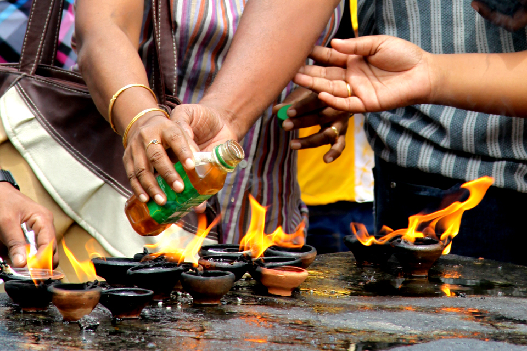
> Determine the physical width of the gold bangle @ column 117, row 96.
Roughly 5.8 centimeters
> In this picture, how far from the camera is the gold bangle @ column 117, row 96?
Roughly 97.9 centimeters
